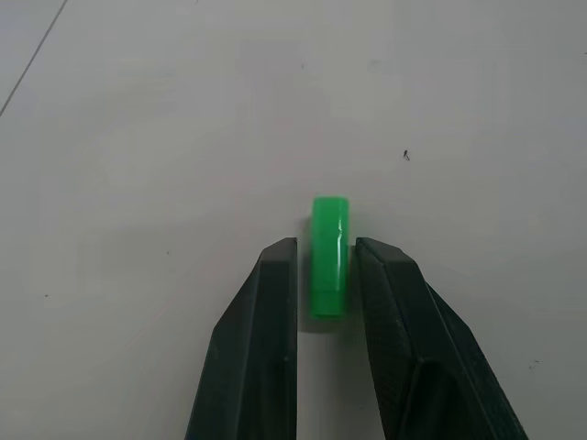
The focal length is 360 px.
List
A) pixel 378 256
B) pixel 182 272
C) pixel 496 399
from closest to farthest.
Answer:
1. pixel 496 399
2. pixel 378 256
3. pixel 182 272

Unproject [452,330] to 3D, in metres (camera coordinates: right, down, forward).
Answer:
(0.028, 0.019, 0.064)

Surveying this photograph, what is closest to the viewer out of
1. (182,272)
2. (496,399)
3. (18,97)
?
(496,399)

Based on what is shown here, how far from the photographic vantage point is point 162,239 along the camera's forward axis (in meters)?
0.111

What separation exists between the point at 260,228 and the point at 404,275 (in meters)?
0.049

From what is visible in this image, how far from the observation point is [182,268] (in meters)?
0.105

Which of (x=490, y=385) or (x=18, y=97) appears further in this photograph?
(x=18, y=97)

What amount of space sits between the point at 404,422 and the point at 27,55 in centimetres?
21.3

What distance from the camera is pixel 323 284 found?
0.298 ft

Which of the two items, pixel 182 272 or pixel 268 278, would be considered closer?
pixel 268 278

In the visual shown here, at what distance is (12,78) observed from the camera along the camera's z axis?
164 millimetres

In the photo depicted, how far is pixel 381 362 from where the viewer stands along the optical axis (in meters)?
0.073

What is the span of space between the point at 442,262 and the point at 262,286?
5.2cm

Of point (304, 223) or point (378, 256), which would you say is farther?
point (304, 223)

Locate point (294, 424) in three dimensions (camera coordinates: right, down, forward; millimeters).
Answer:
(0, 38, 66)

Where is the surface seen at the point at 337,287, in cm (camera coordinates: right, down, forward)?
(1.1, 1.6, 9.0)

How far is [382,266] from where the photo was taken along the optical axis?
0.246 ft

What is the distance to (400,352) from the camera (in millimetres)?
63

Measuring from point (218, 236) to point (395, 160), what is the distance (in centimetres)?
5.9

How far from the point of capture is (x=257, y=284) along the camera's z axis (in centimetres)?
7.2

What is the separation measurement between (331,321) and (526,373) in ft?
0.152

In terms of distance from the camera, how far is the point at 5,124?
0.497ft

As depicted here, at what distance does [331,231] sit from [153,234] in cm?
5.6
